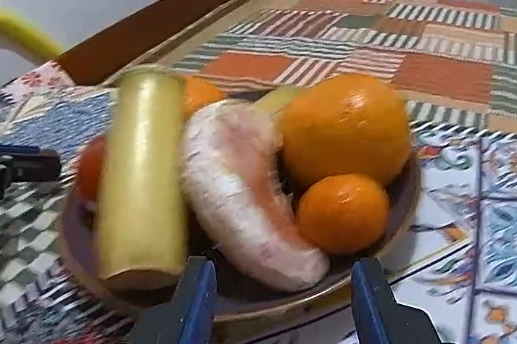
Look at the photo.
1. Within the frame, could more equal-width items be lined up side by side to the left of the small orange seen at (x=342, y=214) than to its right?
yes
2. Reading the objects left to right like words in a sentence, does the small orange seen at (x=342, y=214) come before or after the yellow-green cylindrical fruit seen at (x=141, y=230)?
after
